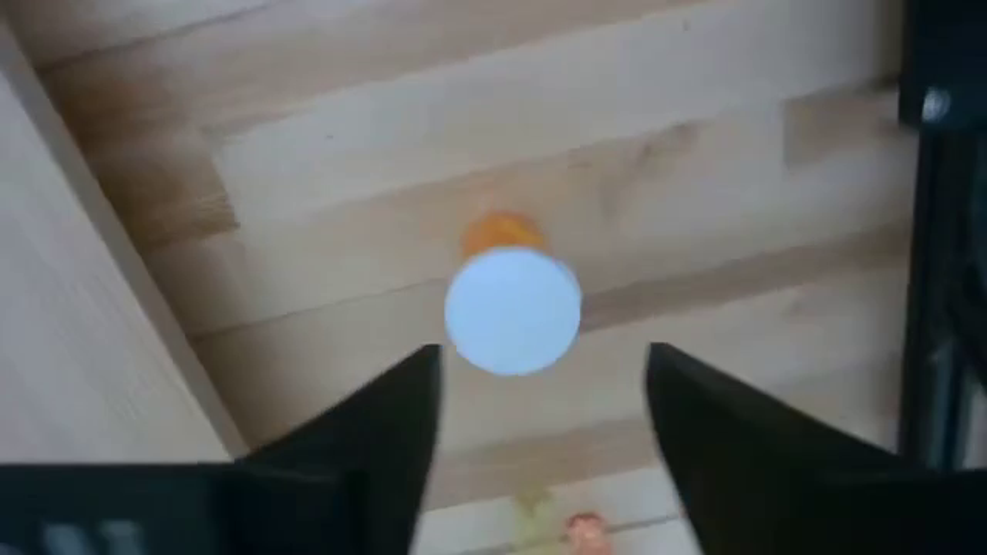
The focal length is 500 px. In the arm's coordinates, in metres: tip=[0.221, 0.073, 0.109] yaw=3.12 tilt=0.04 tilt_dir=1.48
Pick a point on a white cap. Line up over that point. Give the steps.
White cap: pixel (515, 295)
Spot straight below the gripper: (530, 269)
Offset right in the picture ~ -0.005 m
Offset up in the picture ~ -0.009 m
Picture right, in the arm's axes = (cos(yaw), sin(yaw)) = (cos(3.12), sin(3.12)) = (-1.000, 0.022)
Picture up, in the arm's axes = (-sin(yaw), cos(yaw)) = (-0.022, -1.000)
Move = offset right * picture right + offset up * picture up = -0.005 * (-1.000, 0.022) + (-0.009) * (-0.022, -1.000) = (0.005, 0.009) m
Goal = tip + move = (0.221, 0.073) + (0.005, 0.009) = (0.226, 0.082) m
Distance to move = sqrt(0.005**2 + 0.009**2) = 0.010 m
Lined up to begin with (within 0.02 m)? 0.010 < 0.02, so yes
